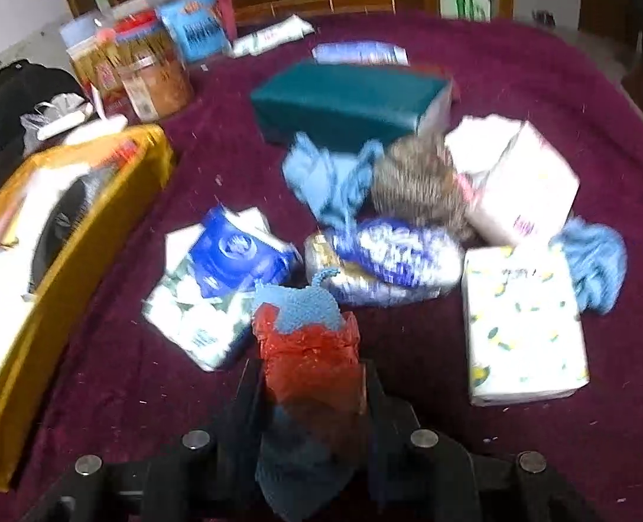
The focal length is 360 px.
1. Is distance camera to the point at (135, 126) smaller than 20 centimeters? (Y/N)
N
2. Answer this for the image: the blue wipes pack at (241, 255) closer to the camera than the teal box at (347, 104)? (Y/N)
Y
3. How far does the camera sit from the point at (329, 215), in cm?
21.7
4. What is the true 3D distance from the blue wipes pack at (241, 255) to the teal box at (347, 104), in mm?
138
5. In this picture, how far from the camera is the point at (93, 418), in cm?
16.6
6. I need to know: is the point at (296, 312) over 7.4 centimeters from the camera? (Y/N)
Y
